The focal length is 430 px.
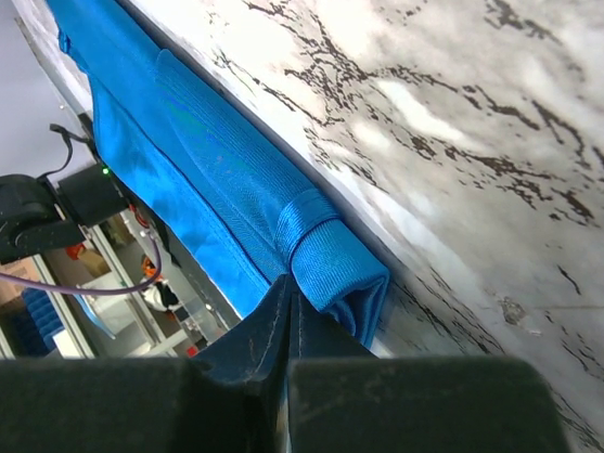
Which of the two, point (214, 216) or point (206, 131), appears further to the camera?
point (214, 216)

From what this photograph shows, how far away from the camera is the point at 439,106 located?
0.063 metres

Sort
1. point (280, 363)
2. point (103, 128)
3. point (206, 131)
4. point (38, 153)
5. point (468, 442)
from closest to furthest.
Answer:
1. point (468, 442)
2. point (280, 363)
3. point (206, 131)
4. point (103, 128)
5. point (38, 153)

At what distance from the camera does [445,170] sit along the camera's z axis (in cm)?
7.0

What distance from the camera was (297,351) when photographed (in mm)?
82

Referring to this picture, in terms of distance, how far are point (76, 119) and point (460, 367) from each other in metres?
0.653

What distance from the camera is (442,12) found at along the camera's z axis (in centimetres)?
5.5

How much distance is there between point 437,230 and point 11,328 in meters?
2.660

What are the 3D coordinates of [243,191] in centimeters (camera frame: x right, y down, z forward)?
(-1.7, -1.0, 12.6)

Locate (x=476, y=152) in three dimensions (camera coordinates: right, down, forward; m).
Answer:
(0.026, -0.011, 0.062)

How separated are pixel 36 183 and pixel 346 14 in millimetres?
495

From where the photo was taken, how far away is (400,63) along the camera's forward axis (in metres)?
0.065

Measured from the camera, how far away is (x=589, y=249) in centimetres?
5.5

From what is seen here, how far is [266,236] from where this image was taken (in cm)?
13.6

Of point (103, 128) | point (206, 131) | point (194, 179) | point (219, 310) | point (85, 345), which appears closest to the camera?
point (206, 131)

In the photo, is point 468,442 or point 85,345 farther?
point 85,345

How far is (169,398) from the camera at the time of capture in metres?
0.033

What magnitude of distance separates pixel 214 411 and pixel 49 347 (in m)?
2.526

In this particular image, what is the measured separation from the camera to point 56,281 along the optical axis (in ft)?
7.592

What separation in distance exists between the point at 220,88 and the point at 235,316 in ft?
0.903

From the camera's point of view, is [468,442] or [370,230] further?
[370,230]

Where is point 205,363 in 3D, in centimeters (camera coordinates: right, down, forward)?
(-1.7, 2.4, 7.3)
